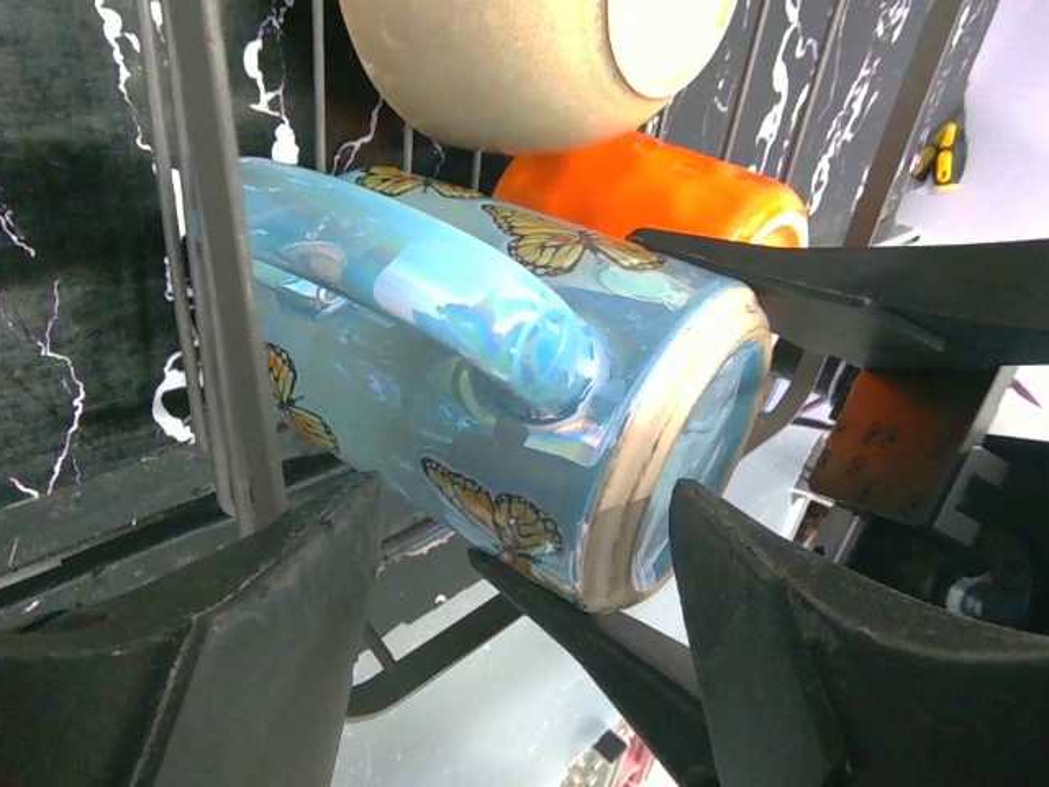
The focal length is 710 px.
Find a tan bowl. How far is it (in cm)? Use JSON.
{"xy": [507, 74], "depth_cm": 16.0}
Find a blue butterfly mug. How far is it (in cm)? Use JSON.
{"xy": [517, 364], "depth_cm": 12.2}
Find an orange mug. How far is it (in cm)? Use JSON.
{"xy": [628, 184], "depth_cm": 21.1}
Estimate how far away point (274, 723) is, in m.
0.089
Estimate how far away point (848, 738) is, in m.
0.065
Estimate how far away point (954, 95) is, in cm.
64.9
